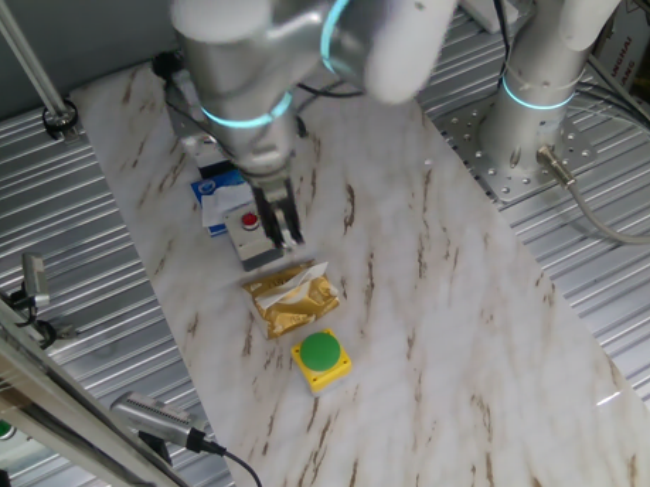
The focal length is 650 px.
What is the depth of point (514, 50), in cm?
104.3
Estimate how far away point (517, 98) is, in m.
1.095
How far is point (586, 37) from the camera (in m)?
0.970
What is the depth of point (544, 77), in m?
1.032
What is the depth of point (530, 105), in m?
1.091
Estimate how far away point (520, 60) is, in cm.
103.7
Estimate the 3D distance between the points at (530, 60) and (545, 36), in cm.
5.5
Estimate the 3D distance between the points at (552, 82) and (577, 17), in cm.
14.3
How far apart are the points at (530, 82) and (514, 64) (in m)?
0.039
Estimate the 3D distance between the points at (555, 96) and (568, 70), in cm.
5.9
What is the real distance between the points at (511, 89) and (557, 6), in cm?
19.9
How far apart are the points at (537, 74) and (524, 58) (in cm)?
3.2
